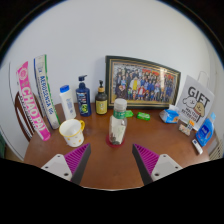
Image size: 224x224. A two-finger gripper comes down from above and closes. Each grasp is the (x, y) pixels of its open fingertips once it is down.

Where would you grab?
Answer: [[109, 110], [128, 113]]

